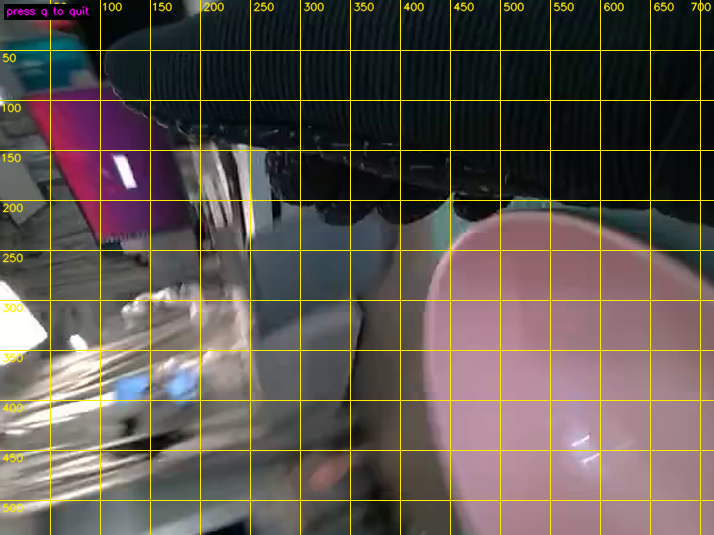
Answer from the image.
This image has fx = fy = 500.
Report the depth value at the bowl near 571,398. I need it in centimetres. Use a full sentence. By my estimate, the bowl near 571,398 is 26.4 cm from the camera.
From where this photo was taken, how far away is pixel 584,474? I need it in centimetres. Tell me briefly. Pixel 584,474 appears at a camera distance of 26.3 cm.
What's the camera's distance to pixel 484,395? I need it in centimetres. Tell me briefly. The camera sees pixel 484,395 at a depth of 28.3 cm.
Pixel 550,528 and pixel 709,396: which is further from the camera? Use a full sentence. Given pixel 550,528 and pixel 709,396, the farther one from the lens is pixel 550,528.
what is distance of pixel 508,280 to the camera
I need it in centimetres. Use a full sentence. From the viewpoint of this photo, pixel 508,280 is 24.3 cm away.
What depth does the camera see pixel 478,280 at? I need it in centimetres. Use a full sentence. Relative to the camera, pixel 478,280 sits at a depth of 24.8 cm.
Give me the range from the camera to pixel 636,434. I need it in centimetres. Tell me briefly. Pixel 636,434 lies at roughly 23.8 cm from the camera.
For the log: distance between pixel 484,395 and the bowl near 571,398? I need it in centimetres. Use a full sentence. A straight line from pixel 484,395 to the bowl near 571,398 would be 4.5 cm long.
